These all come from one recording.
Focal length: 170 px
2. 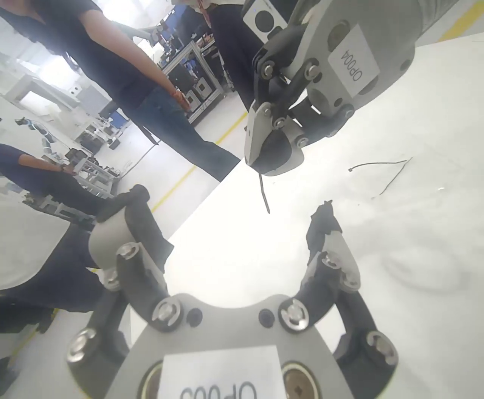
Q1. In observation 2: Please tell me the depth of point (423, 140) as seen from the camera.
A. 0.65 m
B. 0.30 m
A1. B

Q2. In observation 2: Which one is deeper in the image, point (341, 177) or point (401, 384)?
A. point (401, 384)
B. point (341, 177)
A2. B

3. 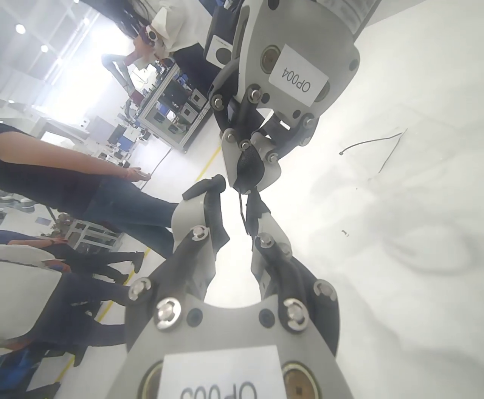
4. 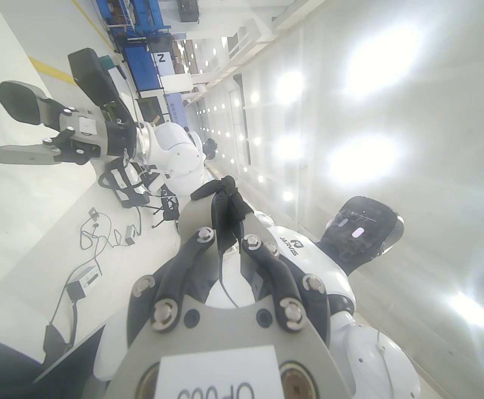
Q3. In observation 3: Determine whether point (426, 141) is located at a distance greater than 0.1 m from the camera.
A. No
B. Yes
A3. B

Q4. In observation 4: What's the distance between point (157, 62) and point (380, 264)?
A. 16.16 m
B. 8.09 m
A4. B

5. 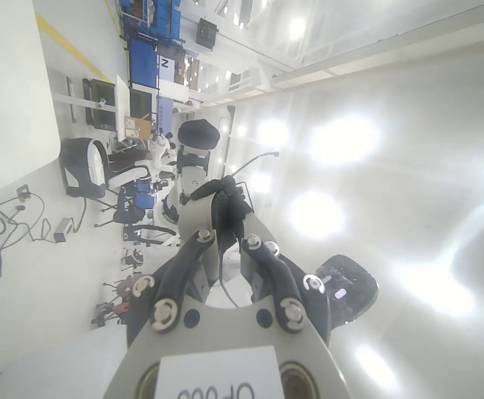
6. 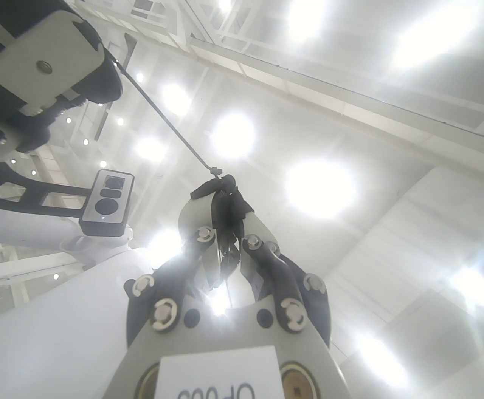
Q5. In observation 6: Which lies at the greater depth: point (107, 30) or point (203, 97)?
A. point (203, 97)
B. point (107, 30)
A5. B

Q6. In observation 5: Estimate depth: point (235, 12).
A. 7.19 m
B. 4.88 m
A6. B

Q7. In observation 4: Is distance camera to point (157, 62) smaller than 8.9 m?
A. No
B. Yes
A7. B

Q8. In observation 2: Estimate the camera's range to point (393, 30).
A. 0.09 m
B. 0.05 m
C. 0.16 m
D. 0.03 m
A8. A

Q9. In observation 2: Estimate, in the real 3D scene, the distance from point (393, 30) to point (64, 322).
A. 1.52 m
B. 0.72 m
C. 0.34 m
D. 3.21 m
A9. D

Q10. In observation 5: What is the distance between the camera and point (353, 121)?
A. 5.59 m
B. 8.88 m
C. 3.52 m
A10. C

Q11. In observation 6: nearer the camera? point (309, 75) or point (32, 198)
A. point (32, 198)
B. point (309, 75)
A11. A

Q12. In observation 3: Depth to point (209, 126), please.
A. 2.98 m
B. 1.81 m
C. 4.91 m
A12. A

